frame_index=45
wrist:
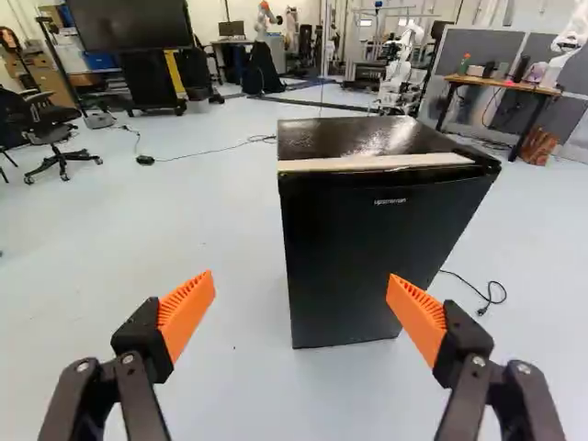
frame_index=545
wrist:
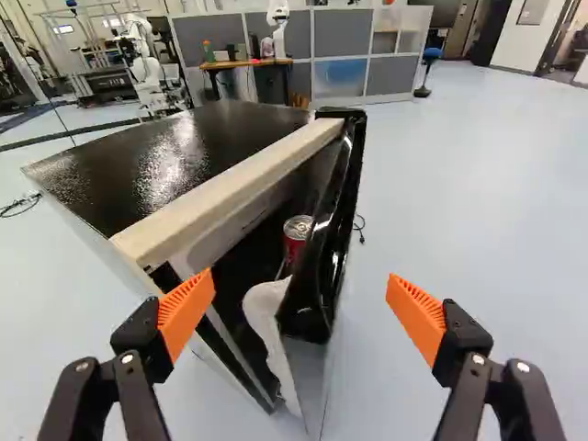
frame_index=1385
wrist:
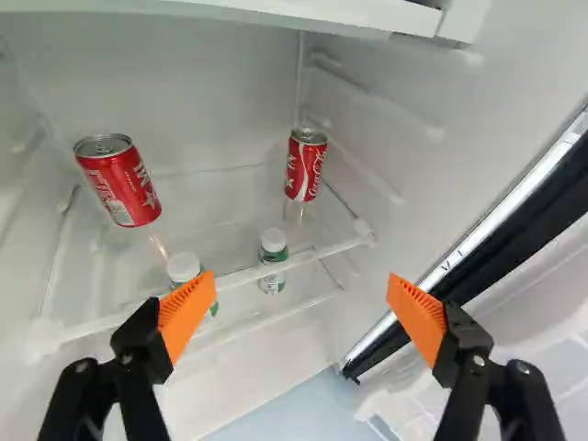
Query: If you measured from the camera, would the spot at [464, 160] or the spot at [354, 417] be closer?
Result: the spot at [464, 160]
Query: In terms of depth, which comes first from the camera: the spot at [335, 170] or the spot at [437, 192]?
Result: the spot at [437, 192]
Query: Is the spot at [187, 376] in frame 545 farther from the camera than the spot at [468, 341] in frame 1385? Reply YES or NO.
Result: YES
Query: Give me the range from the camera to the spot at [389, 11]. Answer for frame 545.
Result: approx. 284 cm
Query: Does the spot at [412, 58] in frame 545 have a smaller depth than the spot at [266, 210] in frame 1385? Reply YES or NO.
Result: NO
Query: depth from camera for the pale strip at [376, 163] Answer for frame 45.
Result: approx. 47 cm
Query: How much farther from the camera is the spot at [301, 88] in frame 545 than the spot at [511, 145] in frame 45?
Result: 61 cm
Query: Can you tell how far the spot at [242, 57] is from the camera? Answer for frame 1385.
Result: approx. 32 cm
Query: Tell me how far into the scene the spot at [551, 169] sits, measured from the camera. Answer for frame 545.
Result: approx. 184 cm
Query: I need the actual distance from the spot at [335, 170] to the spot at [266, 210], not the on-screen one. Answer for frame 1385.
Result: approx. 22 cm
